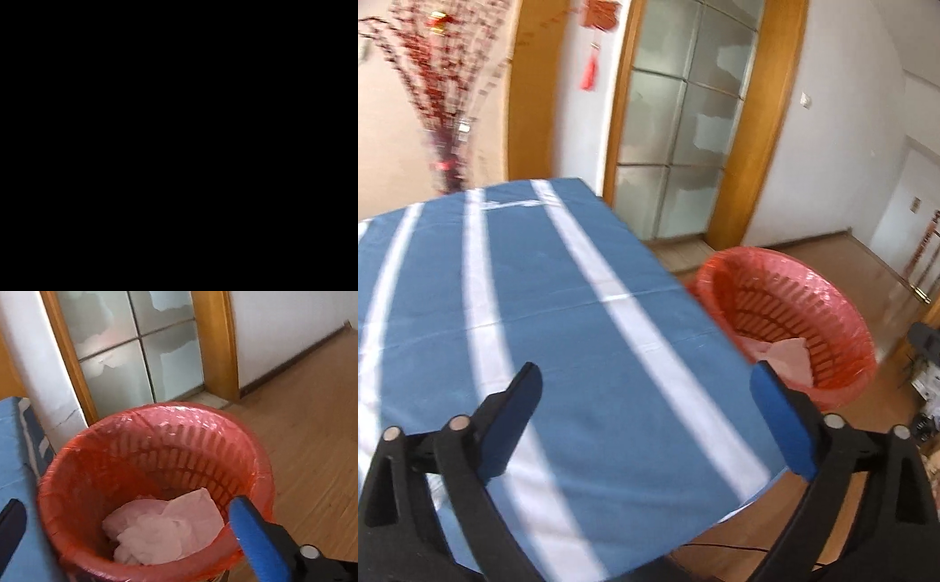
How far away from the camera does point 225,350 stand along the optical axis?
61.17 inches

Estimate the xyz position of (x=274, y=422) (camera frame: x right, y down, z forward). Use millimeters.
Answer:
(602, -79, 1535)

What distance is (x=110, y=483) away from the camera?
1.337 feet

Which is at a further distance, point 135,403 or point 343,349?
point 343,349

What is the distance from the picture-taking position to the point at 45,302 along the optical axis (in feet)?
2.611

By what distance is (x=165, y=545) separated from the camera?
314mm

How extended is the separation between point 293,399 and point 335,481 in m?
0.772

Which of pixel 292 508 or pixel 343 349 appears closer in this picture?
pixel 292 508

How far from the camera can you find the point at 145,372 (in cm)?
158.0

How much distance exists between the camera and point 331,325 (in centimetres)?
243.5

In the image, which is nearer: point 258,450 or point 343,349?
point 258,450

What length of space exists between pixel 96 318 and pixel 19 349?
0.538 metres

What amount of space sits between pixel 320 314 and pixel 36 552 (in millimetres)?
2887

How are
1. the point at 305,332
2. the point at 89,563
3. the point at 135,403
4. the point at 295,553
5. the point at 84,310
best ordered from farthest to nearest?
the point at 305,332 → the point at 135,403 → the point at 84,310 → the point at 89,563 → the point at 295,553

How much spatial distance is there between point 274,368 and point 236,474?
1.824 metres

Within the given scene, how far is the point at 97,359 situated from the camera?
4.405 feet

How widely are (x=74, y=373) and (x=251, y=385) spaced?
1.281 m

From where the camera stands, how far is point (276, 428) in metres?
1.496

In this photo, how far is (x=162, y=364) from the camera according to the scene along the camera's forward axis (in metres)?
1.632

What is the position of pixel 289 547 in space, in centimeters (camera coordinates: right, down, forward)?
(4.0, 3.7, 7.8)

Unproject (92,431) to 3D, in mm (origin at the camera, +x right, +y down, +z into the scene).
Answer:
(-129, -8, 372)

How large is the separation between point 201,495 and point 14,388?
0.882m

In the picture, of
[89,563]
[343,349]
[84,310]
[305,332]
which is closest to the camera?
[89,563]
